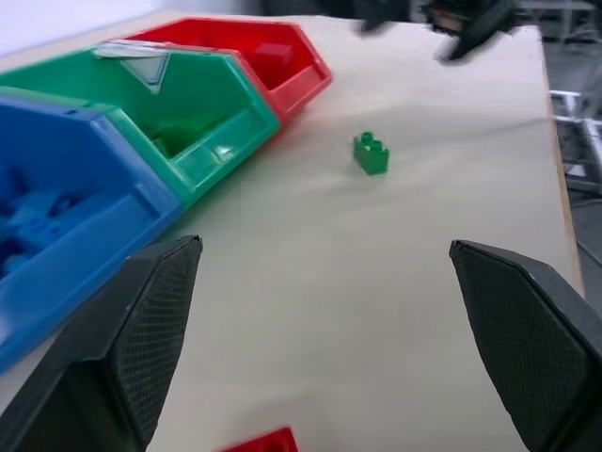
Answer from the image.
The spot at (x=561, y=201) lies at roughly 10.0 inches from the camera.
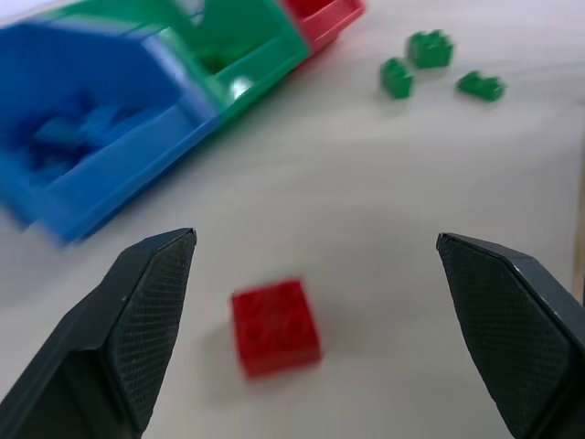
The spot at (x=96, y=125) lies at roughly 9.8 inches from the camera.
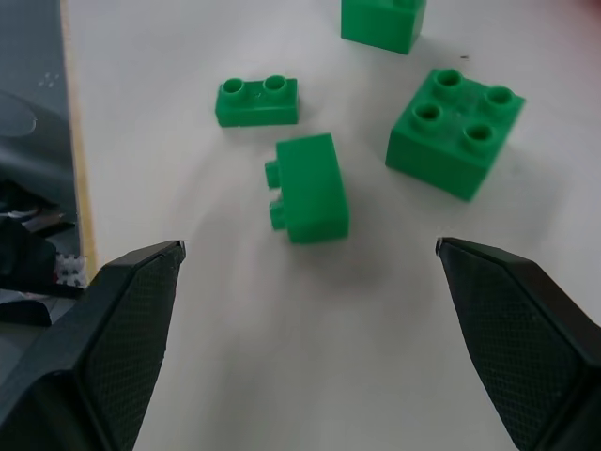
The spot at (x=225, y=169) lies at roughly 5.7 inches from the camera.
